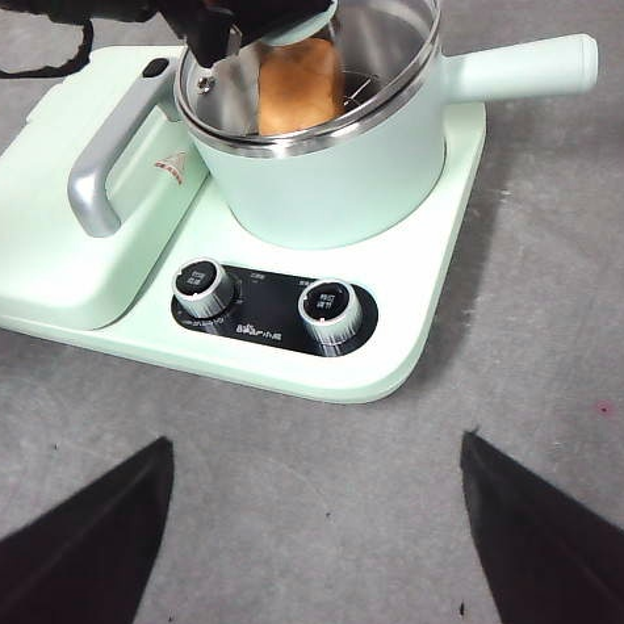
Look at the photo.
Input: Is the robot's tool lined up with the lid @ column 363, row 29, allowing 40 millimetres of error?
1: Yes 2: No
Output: 2: No
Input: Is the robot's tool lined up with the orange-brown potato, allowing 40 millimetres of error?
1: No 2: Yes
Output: 1: No
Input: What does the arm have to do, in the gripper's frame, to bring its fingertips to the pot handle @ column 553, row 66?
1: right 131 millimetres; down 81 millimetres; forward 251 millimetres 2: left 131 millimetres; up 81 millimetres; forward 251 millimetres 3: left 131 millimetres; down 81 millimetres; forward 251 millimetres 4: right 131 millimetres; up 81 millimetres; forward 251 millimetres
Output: 4: right 131 millimetres; up 81 millimetres; forward 251 millimetres
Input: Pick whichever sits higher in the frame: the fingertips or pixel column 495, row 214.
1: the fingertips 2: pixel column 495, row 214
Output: 2: pixel column 495, row 214
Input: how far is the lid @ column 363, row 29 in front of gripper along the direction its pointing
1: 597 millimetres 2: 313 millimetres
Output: 2: 313 millimetres
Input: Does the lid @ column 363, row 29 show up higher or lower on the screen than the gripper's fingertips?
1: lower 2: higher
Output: 2: higher
